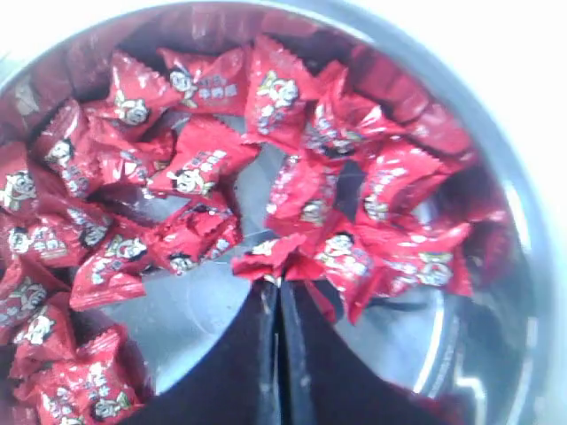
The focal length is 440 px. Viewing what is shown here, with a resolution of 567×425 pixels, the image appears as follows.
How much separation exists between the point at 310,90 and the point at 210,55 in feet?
0.13

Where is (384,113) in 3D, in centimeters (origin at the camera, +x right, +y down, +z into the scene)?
(3.8, -3.0, 16.3)

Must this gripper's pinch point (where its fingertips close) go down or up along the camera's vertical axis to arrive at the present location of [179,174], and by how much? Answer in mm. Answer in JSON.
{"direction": "up", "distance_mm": 39}

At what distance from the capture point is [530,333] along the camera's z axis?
0.461ft

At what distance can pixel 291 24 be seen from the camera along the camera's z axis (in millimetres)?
143

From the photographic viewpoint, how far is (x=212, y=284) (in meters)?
0.19

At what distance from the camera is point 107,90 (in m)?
0.17

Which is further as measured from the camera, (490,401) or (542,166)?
(542,166)

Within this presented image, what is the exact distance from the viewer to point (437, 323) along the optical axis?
0.18 metres

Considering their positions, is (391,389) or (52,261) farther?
(52,261)

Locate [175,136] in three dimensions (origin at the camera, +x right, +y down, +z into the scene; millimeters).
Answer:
(-44, -24, 182)

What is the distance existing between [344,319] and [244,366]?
4.57 inches

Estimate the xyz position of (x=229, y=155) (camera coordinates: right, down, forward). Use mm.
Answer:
(-21, -15, 172)

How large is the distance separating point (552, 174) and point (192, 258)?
144 mm

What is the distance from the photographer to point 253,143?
0.18 meters

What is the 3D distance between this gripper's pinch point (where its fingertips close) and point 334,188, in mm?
60

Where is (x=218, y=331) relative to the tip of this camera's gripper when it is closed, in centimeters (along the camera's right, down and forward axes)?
(-2.7, 2.8, 7.1)

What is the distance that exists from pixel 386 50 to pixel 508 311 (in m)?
0.10

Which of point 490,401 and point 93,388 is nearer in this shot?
point 490,401

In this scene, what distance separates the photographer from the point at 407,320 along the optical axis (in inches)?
7.08

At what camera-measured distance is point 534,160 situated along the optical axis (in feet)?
0.57

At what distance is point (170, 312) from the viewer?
193 millimetres

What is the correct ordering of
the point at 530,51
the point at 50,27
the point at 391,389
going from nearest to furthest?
the point at 391,389
the point at 50,27
the point at 530,51

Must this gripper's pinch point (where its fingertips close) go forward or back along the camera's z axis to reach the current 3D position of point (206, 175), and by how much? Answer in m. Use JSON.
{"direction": "forward", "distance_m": 0.043}

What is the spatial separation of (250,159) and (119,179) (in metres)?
0.05

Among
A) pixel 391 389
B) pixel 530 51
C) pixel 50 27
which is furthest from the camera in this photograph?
pixel 530 51

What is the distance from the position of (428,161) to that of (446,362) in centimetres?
8.3
